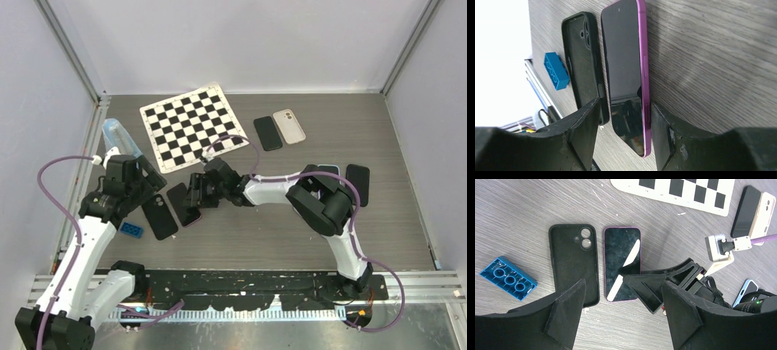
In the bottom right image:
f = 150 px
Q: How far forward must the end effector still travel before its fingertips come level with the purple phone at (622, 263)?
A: I'd say 0.117 m.
